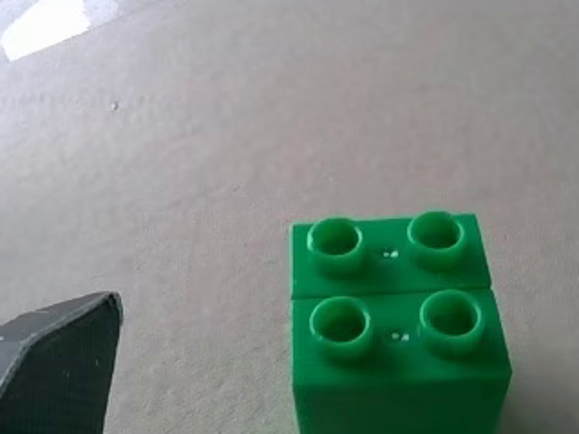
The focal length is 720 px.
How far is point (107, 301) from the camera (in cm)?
9.6
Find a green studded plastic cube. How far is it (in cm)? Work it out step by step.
Location: (398, 353)
Endpoints: (292, 357), (505, 343)
Size in the image = √((505 − 292)² + (357 − 343)²) = 213 px
Real size ≈ 3.2 cm
Distance from the camera = focal length × real size ÷ size in the image = 720 × 3.2 ÷ 213 = 10.8 cm
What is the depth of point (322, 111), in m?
0.201
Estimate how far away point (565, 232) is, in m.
0.164
